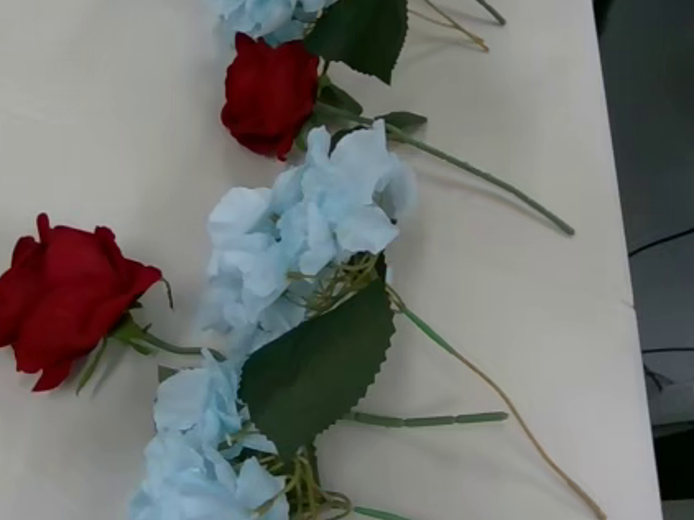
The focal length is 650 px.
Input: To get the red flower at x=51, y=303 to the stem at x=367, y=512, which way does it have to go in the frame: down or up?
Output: down
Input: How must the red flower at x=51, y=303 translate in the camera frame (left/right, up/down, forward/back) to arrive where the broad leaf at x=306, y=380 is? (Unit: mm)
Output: right 123 mm; down 37 mm; forward 2 mm
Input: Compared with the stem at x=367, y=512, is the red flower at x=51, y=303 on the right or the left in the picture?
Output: left
